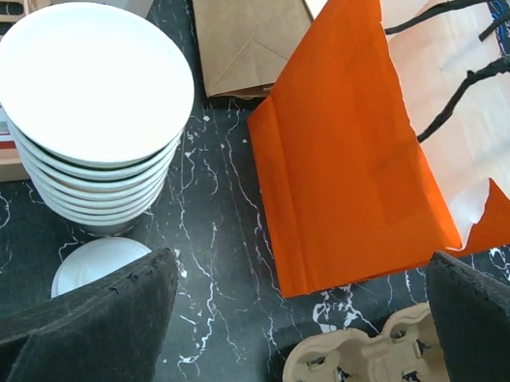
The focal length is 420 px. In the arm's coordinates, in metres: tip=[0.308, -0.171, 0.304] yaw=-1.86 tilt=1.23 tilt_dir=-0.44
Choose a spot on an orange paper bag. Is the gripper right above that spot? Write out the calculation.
Orange paper bag: pixel (378, 197)
Spot straight below the gripper: (184, 312)
Offset right in the image: about 0.086 m
Offset up in the image: about 0.060 m
Image right, in the arm's axes = (cos(yaw), sin(yaw)) = (cos(-1.86), sin(-1.86)) = (-0.285, -0.958)
Image up, in the arm's axes = (-sin(yaw), cos(yaw)) = (0.958, -0.285)
Move = offset right * image right + offset up * image up = 0.086 * (-0.285, -0.958) + 0.060 * (0.958, -0.285) = (0.033, -0.099) m
Target = tip + move = (0.308, -0.171) + (0.033, -0.099) = (0.341, -0.270) m
Length of the move = sqrt(0.033^2 + (-0.099)^2) = 0.104 m
Lined up (within 0.02 m)? 0.104 >= 0.02, so no
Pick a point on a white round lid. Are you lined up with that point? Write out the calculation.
White round lid: pixel (93, 83)
Spot straight below the gripper: (184, 312)
Offset right in the image: about -0.084 m
Offset up in the image: about 0.089 m
Image right, in the arm's axes = (cos(yaw), sin(yaw)) = (cos(-1.86), sin(-1.86)) = (-0.285, -0.958)
Image up, in the arm's axes = (-sin(yaw), cos(yaw)) = (0.958, -0.285)
Move = offset right * image right + offset up * image up = -0.084 * (-0.285, -0.958) + 0.089 * (0.958, -0.285) = (0.109, 0.055) m
Target = tip + move = (0.308, -0.171) + (0.109, 0.055) = (0.417, -0.116) m
Length of the move = sqrt(0.109^2 + 0.055^2) = 0.122 m
Lined up (within 0.02 m)? 0.122 >= 0.02, so no
